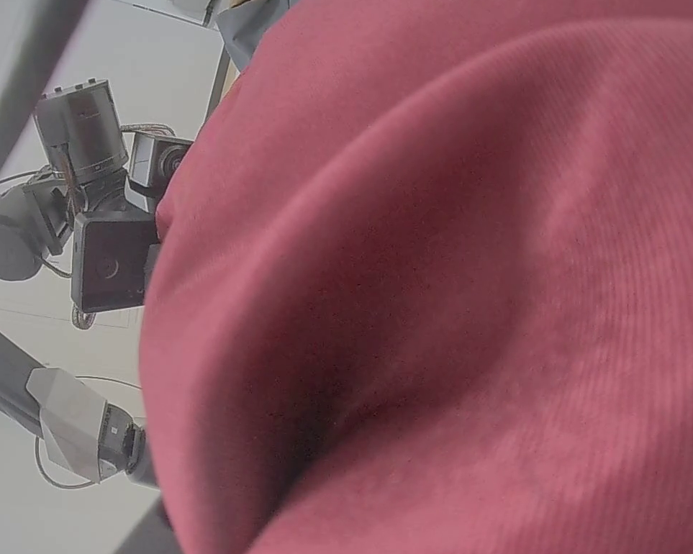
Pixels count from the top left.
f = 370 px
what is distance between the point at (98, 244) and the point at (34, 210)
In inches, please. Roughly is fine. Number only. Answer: 5
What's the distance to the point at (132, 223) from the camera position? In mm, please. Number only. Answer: 167
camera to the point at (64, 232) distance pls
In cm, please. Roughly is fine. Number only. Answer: 23
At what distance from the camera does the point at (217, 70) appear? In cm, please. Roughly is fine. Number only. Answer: 284
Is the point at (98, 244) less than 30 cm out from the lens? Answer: Yes.
